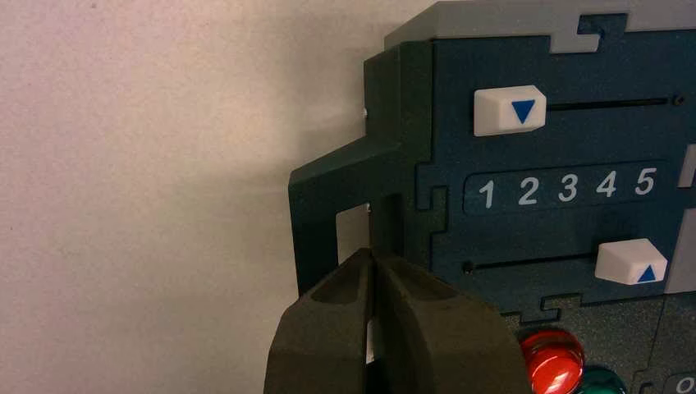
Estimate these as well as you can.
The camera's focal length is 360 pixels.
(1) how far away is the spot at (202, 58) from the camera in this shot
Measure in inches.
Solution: approx. 6 inches
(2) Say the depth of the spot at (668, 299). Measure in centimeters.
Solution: approx. 15 centimeters
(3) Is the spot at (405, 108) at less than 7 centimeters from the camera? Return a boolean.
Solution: false
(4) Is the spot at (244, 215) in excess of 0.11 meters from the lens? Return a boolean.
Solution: true
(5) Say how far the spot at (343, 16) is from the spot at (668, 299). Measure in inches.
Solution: approx. 7 inches
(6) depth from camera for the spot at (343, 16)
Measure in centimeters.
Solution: approx. 15 centimeters
